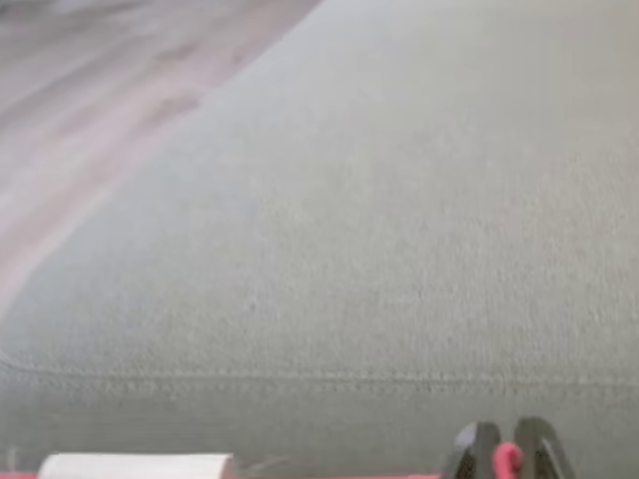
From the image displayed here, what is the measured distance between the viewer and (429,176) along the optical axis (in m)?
0.49

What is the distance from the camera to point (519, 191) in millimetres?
459

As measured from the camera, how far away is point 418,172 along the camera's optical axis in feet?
1.64

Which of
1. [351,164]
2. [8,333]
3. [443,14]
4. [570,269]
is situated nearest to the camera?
[570,269]

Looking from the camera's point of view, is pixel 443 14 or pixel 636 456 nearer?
pixel 636 456

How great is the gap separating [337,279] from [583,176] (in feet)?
0.65

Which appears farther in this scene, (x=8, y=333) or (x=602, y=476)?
(x=8, y=333)

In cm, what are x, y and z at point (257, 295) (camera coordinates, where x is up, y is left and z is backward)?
(-3.3, 3.5, -41.5)

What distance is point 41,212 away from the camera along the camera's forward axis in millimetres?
1465

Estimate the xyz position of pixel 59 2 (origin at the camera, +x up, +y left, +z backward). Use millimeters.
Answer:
(927, 1008, -3303)

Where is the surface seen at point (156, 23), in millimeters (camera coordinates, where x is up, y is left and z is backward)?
(734, 541, -2788)

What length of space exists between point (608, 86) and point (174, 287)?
437 millimetres

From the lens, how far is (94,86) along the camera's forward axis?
217.0 centimetres

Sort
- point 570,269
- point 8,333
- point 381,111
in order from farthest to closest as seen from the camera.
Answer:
point 381,111, point 8,333, point 570,269

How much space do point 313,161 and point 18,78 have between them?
6.538 feet

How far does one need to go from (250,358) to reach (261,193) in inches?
6.11

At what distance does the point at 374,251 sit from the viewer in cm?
42.5

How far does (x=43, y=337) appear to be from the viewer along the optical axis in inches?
17.15

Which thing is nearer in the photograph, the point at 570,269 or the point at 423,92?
the point at 570,269

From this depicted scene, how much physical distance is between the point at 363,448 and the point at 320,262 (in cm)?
12.1

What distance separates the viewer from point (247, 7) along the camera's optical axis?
2892 millimetres

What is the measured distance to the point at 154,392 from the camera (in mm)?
395

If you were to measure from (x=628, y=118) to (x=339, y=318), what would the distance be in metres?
0.34
